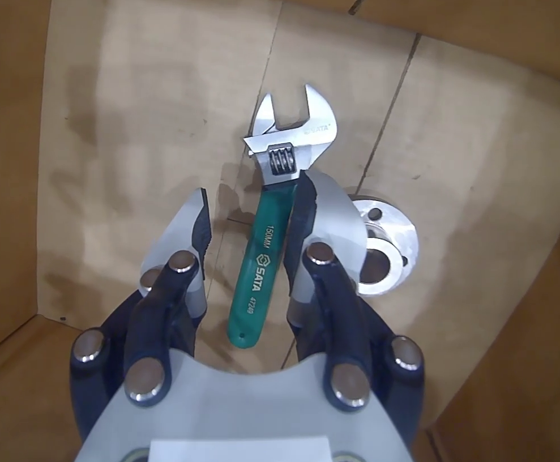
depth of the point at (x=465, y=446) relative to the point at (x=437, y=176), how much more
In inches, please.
1.1 inches.

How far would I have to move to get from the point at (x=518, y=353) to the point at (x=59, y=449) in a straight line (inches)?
9.4 inches.

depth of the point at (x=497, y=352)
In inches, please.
6.5 inches.

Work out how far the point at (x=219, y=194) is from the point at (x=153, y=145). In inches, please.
1.7 inches.

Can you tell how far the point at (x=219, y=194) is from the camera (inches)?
5.7 inches.

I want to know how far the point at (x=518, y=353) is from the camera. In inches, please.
6.0 inches.

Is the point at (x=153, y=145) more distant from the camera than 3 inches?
Yes.

